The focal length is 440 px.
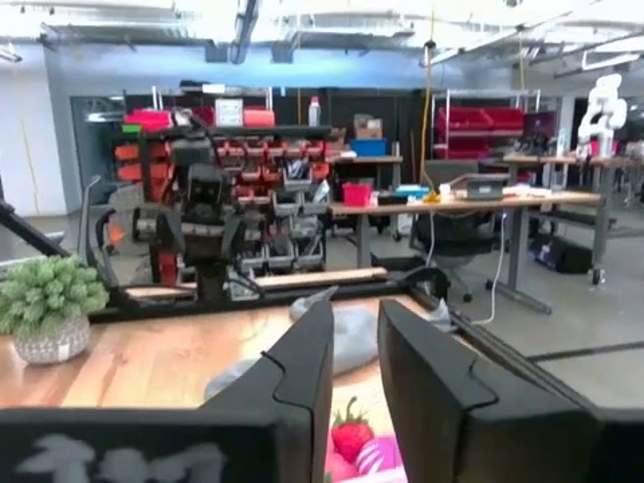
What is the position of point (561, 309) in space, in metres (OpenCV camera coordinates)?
(1.610, 0.457, 2.948)

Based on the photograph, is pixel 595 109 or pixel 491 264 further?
pixel 491 264

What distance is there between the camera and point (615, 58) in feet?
17.70

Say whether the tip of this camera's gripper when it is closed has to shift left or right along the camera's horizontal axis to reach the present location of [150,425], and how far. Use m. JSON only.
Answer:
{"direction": "left", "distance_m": 0.021}

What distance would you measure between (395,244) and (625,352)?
6.241ft

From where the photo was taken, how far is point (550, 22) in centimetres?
492.8

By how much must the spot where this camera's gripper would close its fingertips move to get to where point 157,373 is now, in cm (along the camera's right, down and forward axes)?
(-22.3, 15.4, 45.1)

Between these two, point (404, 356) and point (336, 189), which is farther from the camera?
point (336, 189)

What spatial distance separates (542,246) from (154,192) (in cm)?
324.9

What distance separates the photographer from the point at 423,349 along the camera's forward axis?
76mm

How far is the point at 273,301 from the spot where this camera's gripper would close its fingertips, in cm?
68.9

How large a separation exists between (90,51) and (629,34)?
20.749ft

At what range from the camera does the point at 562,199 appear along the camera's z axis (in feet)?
8.85

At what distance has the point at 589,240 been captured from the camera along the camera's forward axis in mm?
3902

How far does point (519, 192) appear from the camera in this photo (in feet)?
9.32

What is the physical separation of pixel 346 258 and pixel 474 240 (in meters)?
0.99

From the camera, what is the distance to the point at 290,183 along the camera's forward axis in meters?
2.28

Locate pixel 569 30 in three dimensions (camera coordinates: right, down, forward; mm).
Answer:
(2940, -2515, 5214)

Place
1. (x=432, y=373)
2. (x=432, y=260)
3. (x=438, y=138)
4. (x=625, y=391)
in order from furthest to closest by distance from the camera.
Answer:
1. (x=438, y=138)
2. (x=432, y=260)
3. (x=625, y=391)
4. (x=432, y=373)

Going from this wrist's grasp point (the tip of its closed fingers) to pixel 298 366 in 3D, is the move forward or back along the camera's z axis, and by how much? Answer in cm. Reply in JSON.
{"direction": "back", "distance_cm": 4.0}

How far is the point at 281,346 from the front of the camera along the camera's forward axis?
0.08 meters

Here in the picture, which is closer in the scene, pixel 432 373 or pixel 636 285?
pixel 432 373

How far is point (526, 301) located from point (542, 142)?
5.933ft

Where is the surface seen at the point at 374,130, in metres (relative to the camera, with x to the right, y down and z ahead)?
(0.566, -1.193, 4.710)

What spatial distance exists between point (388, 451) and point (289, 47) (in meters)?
5.46

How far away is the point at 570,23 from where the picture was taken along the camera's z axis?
4986mm

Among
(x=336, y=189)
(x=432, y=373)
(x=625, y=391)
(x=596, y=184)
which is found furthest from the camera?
(x=596, y=184)
